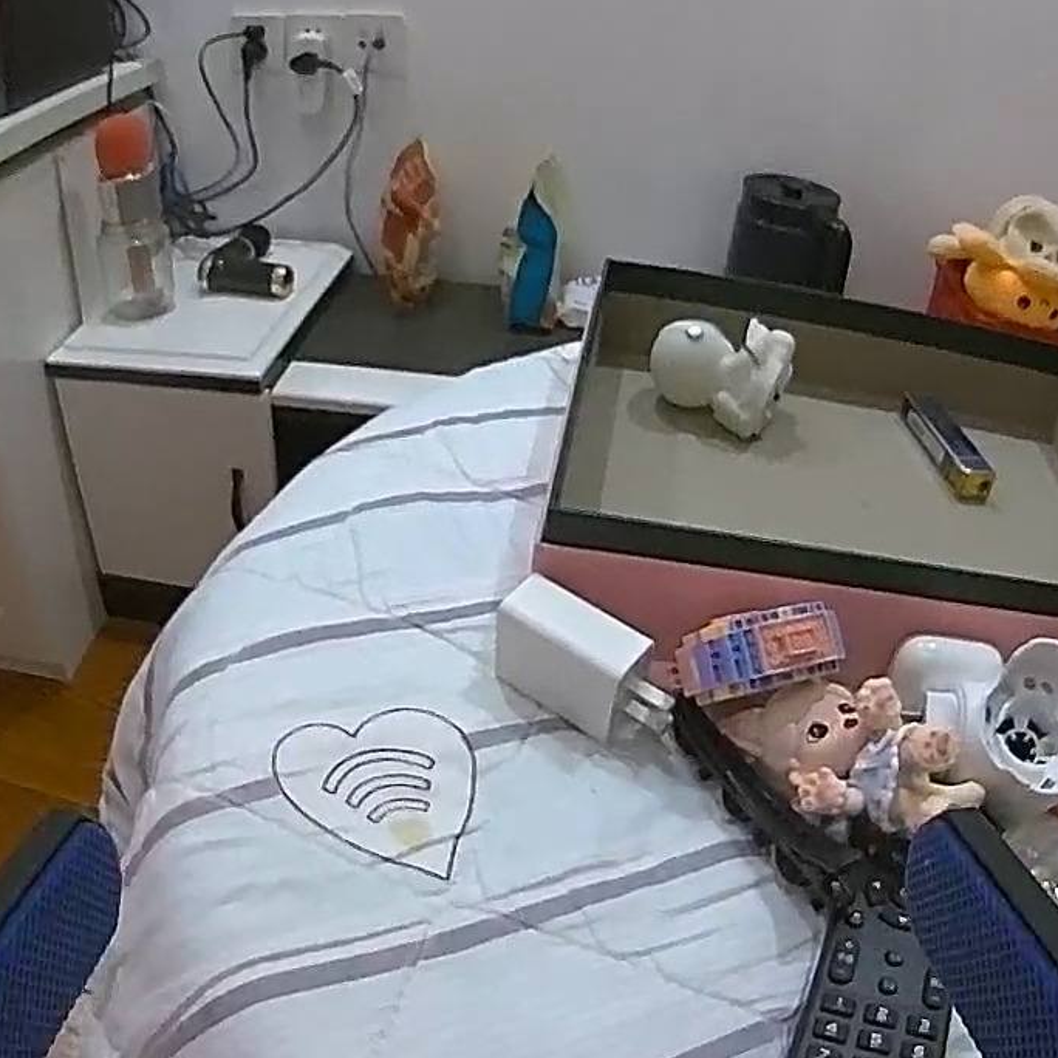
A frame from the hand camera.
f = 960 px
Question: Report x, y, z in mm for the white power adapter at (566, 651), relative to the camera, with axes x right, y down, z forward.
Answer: (20, 36, 307)

